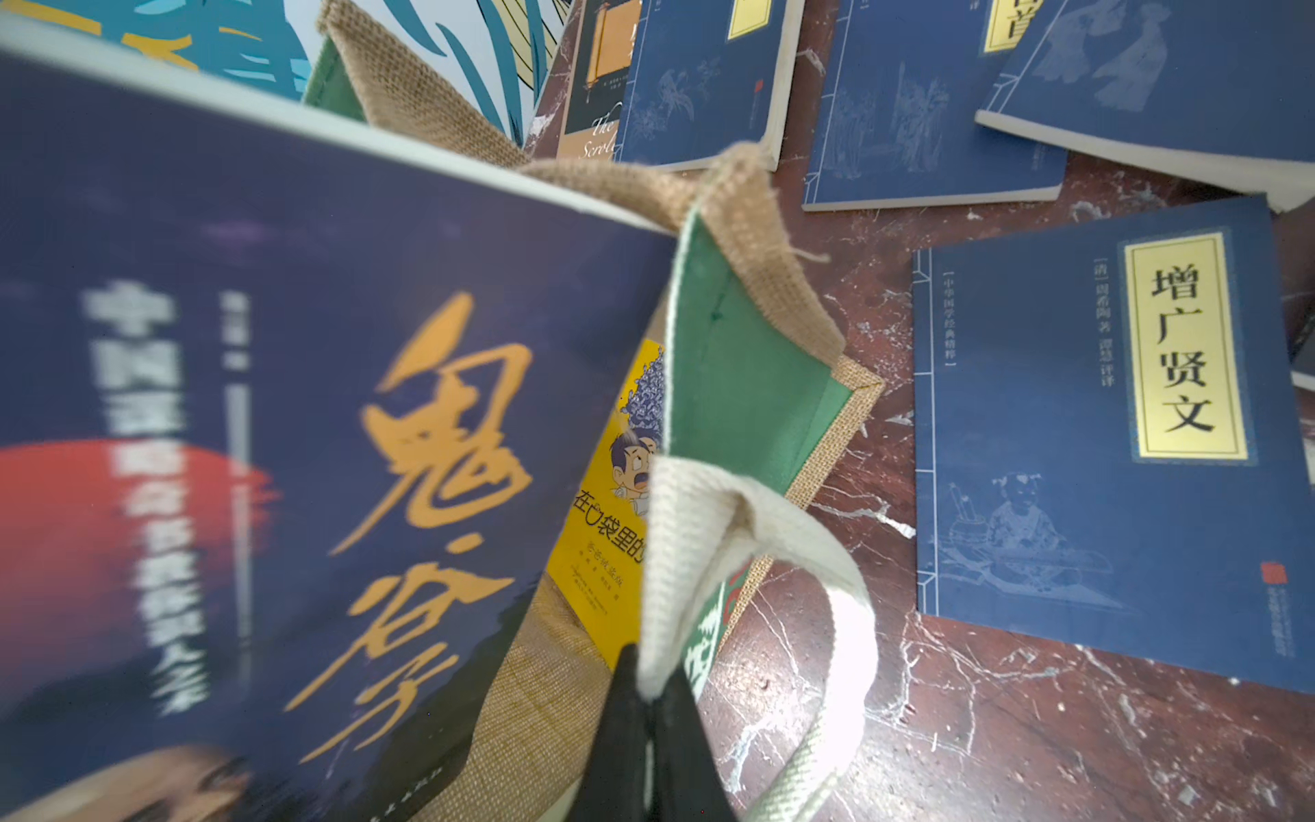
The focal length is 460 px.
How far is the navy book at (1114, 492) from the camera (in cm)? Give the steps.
Actual size ≈ 18.3 cm
Edge pixels: (1110, 220), (1117, 652)
Size in pixels = √((1117 − 1110)² + (652 − 220)²) = 432 px
Depth = focal length × actual size ÷ size in pixels = 460 × 18.3 ÷ 432 = 19.5 cm
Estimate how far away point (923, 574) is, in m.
0.241
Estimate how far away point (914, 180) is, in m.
0.267
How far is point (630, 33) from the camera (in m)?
0.382
